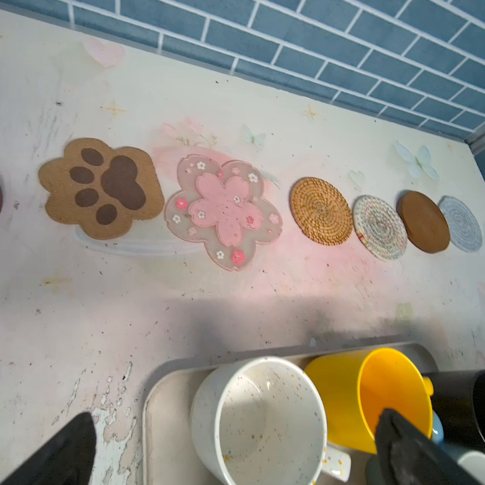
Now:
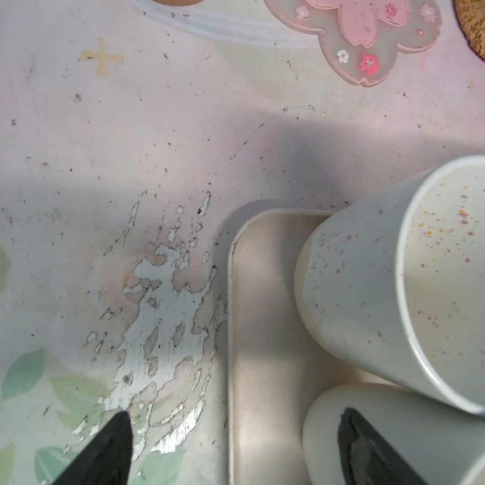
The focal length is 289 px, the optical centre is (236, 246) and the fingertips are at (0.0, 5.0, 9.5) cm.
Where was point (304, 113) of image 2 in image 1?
[196, 295]
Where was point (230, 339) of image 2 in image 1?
[145, 475]
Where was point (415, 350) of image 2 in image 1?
[227, 479]
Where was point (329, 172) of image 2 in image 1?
[215, 332]
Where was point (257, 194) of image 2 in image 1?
[165, 358]
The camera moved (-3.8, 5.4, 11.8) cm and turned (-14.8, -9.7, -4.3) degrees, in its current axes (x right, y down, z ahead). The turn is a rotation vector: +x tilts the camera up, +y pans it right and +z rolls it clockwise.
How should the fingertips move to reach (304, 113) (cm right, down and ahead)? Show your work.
Same point in image 1: (196, 295)
Lens distortion: small, but non-square pixels can throw off triangulation
Depth ~ 20.6 cm
Right of the camera ~ 4.8 cm
Down from the camera ~ -8.9 cm
From the fingertips = (right, down, depth) - fingertips = (4.8, -8.9, 20.6) - (0.0, 5.0, 9.5) = (4.8, -13.9, 11.1) cm
Between the fingers? no
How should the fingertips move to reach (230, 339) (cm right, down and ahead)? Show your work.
Same point in image 1: (145, 475)
Lens distortion: small
Corrected for the turn = (145, 475) rotated by (14.8, 9.7, 4.3) degrees = (194, 362)
Parallax in x = 194 - 230 = -36 px
Pixels from centre = 194 - 236 = -42 px
Depth = (focal length * move right - pixels from centre * move ahead) / parallax = (289 * (-3.8) - (-42) * 11.8) / (-36) = (-1098.2 - (-495.6)) / (-36) = -602.6 / (-36) = 16.7 cm
Right of the camera ~ -0.4 cm
Down from the camera ~ 5.0 cm
From the fingertips = (right, down, depth) - fingertips = (-0.4, 5.0, 16.7) - (0.0, 5.0, 9.5) = (-0.4, 0.0, 7.2) cm
Between the fingers? no
